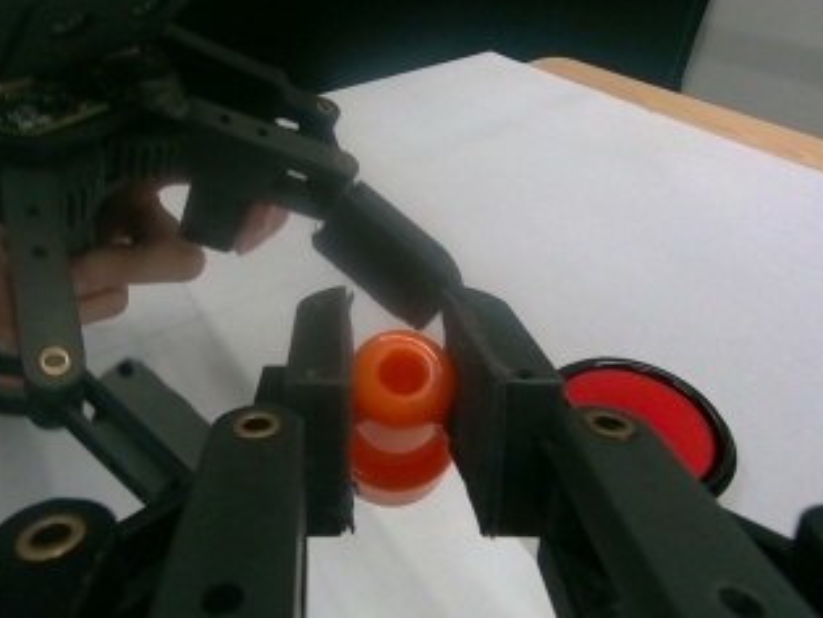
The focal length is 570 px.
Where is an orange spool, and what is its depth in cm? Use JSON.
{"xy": [404, 378], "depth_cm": 9.5}
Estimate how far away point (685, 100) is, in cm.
50.9
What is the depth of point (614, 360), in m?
0.233
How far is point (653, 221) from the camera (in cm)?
33.4
